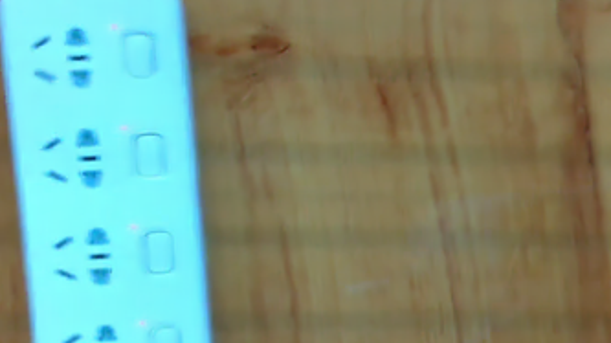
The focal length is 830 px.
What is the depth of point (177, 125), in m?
0.354
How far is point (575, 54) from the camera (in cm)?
39.2
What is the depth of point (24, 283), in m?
0.382
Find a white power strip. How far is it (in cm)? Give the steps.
Position in the image: (90, 30)
Opposite edges: (21, 226), (198, 208)
Span in pixels = sqrt((198 - 21)^2 + (226 - 208)^2) = 178 px
Real span ≈ 7.5 cm
Depth = focal length * real span / span in pixels = 830 * 7.5 / 178 = 35.0 cm
